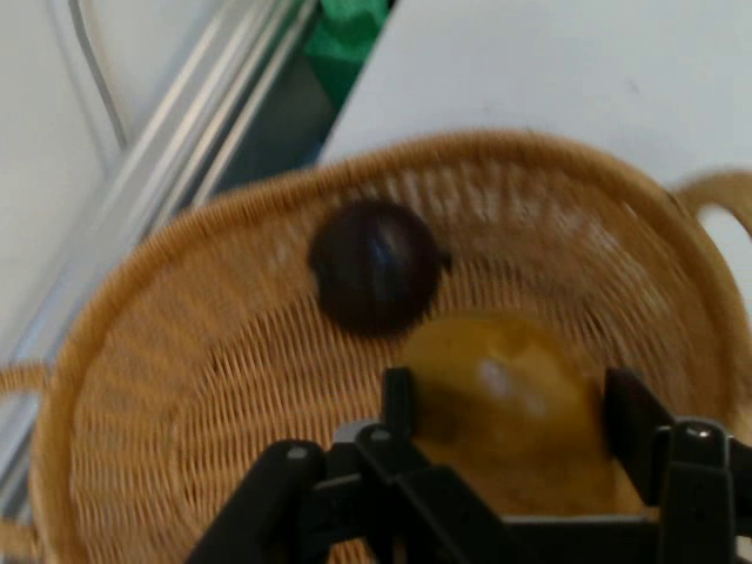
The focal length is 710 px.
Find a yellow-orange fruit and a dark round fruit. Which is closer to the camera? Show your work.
Yellow-orange fruit: pixel (511, 394), depth ~ 16.7 cm
Dark round fruit: pixel (374, 266), depth ~ 36.4 cm
Compare the depths: 16.7 < 36.4
Closer to the camera: yellow-orange fruit
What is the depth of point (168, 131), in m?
0.606
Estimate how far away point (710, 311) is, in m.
0.324
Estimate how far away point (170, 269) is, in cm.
42.5
